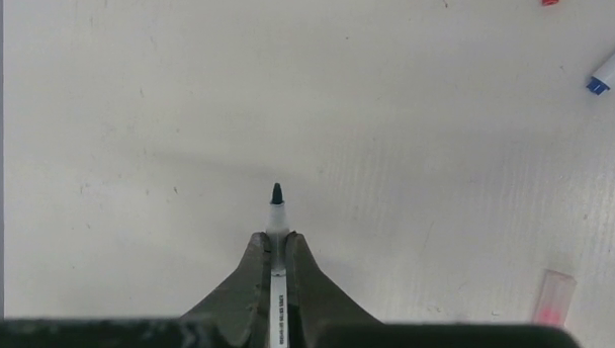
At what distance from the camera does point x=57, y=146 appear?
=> 0.432 metres
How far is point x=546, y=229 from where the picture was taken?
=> 0.222 metres
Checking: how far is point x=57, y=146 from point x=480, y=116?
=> 0.398 metres
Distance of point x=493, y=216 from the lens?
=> 0.234 metres
